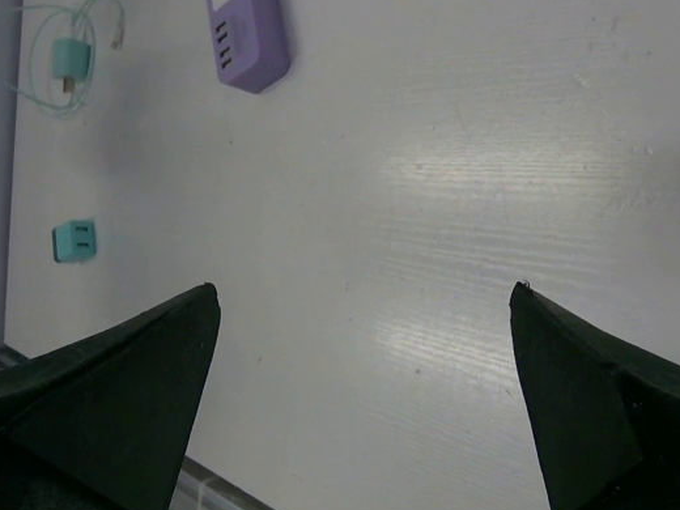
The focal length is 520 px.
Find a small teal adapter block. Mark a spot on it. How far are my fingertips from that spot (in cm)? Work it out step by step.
Where the fingertips would meet: pixel (362, 296), depth ≈ 14.9 cm
Small teal adapter block: pixel (75, 241), depth ≈ 55.8 cm
Ahead = object depth - fingertip depth = 55.8 - 14.9 = 40.9 cm
Right of the fingertips ≈ -32.9 cm
Down from the fingertips ≈ -0.9 cm
Distance = √(ahead² + right² + down²) = √(40.9² + (-32.9)² + (-0.9)²) = 52.5 cm
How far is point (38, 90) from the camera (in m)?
0.682
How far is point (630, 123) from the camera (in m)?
0.245
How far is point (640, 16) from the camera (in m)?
0.243
